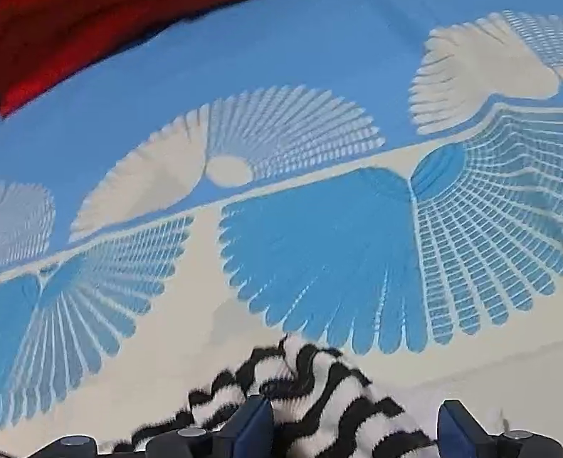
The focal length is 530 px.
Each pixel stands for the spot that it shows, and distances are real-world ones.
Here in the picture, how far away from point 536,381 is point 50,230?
41.4 cm

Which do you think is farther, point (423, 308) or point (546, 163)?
point (546, 163)

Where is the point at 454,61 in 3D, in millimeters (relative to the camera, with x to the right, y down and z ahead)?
(138, -141, 409)

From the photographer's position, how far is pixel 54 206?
0.49 meters

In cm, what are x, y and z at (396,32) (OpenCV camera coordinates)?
(10.5, -19.0, 48.0)

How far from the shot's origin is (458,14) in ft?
1.54

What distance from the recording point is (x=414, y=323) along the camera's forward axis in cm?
25.7

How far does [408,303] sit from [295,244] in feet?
0.29

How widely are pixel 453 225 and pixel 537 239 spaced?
0.05 metres

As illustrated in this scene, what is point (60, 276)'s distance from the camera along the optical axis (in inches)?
15.88

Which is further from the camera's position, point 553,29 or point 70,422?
point 553,29

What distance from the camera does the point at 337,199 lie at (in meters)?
0.34

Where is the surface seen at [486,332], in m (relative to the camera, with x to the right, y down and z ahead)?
(0.097, 0.048, 0.237)

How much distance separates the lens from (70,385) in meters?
0.31

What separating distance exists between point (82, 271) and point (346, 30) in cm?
34.3

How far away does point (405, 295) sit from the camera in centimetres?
27.1

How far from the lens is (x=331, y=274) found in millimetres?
300

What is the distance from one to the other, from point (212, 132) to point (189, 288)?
0.18 metres

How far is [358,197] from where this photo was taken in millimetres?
338

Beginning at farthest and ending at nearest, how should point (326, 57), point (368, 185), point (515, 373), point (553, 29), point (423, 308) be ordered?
point (326, 57) > point (553, 29) > point (368, 185) > point (423, 308) > point (515, 373)

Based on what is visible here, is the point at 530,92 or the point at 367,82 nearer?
the point at 530,92

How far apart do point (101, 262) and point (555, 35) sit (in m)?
0.42

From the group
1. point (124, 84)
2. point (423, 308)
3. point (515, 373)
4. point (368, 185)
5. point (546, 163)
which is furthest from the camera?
point (124, 84)
